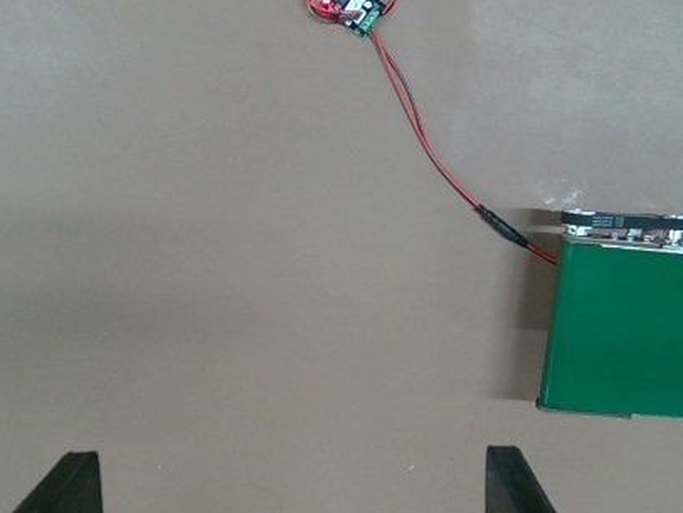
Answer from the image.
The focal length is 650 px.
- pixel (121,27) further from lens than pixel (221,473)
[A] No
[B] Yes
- [A] No
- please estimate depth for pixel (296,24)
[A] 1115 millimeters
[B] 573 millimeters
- [B] 573 millimeters
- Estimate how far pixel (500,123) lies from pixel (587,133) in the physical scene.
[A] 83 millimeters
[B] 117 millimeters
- [A] 83 millimeters
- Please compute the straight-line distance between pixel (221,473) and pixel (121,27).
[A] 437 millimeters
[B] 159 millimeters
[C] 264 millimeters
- [A] 437 millimeters
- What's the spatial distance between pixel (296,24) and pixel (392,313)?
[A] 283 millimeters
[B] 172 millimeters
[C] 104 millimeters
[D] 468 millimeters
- [A] 283 millimeters
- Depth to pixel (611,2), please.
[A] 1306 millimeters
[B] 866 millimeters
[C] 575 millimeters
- [C] 575 millimeters
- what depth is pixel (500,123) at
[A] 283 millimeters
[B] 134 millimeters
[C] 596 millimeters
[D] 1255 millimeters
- [C] 596 millimeters
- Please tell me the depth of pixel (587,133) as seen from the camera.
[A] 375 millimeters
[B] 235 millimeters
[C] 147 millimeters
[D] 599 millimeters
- [D] 599 millimeters
